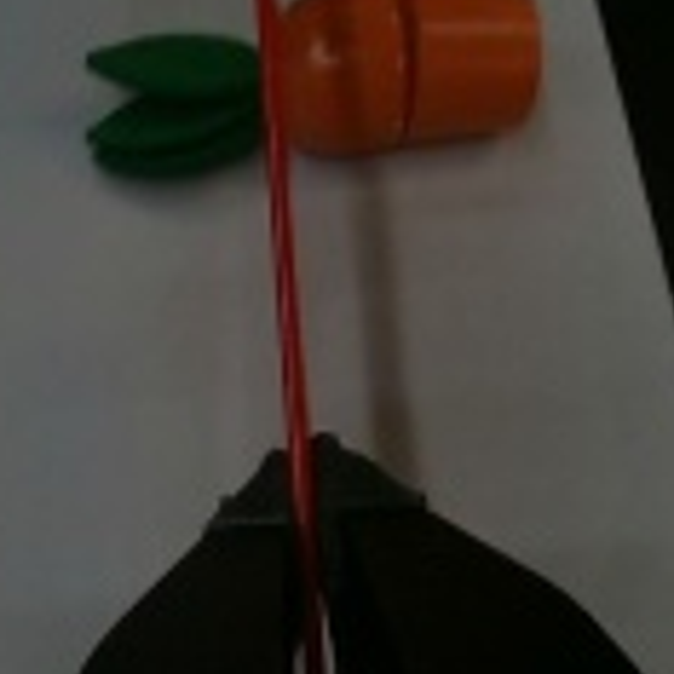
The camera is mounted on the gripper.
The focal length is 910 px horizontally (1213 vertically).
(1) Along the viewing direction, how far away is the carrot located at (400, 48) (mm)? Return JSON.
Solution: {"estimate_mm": 269}
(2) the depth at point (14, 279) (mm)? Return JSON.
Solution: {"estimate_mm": 264}
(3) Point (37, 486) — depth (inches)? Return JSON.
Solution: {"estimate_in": 9.7}
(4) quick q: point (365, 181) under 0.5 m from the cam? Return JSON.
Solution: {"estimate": true}
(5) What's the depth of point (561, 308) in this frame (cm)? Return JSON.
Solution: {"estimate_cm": 28.9}
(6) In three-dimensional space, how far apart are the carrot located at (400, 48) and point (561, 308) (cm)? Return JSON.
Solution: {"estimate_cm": 8.0}
